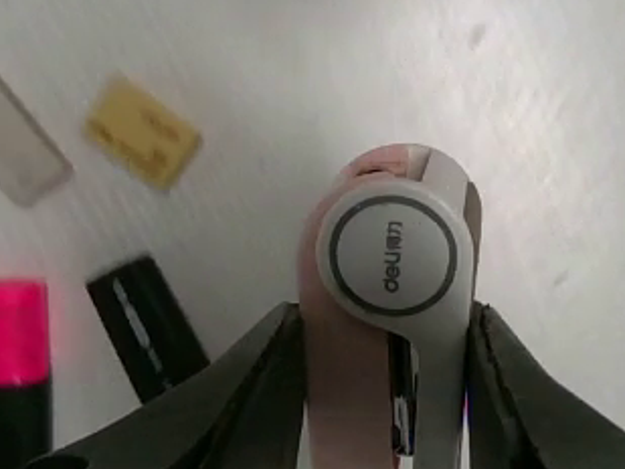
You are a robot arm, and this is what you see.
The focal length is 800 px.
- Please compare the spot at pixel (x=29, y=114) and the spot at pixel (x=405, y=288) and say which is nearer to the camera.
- the spot at pixel (x=405, y=288)
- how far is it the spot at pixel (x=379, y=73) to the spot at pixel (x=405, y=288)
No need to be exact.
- Somewhere around 6 inches.
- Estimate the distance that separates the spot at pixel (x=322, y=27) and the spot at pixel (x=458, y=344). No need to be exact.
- approx 7 inches
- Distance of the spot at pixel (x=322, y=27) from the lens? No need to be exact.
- It's about 11 inches away.
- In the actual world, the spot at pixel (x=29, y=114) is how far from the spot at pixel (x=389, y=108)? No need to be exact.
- approx 5 inches
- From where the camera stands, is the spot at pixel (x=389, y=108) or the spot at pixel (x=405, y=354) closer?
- That would be the spot at pixel (x=405, y=354).
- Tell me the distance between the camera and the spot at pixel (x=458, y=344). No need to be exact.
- Approximately 5 inches.
